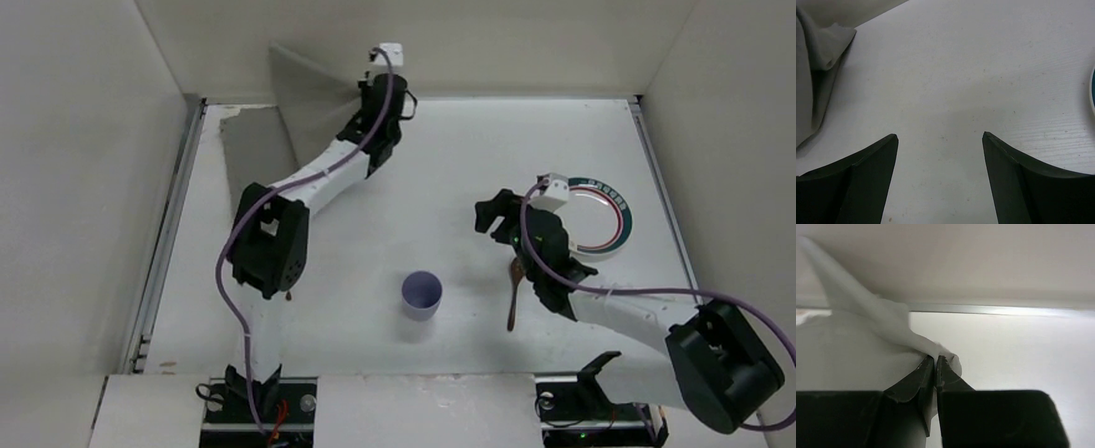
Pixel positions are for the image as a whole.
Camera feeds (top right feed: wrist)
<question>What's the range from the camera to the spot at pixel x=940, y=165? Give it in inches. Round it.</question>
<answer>Roughly 10 inches.</answer>
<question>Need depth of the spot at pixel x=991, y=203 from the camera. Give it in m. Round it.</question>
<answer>Somewhere near 0.22 metres.</answer>
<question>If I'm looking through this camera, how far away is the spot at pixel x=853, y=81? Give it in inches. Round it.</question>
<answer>The depth is 17 inches.</answer>
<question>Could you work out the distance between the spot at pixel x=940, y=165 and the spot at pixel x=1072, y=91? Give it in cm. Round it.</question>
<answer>Looks like 20 centimetres.</answer>
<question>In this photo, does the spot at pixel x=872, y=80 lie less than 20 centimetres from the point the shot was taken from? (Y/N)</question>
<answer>N</answer>
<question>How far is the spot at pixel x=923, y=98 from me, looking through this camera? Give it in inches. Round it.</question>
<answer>About 13 inches from the camera.</answer>
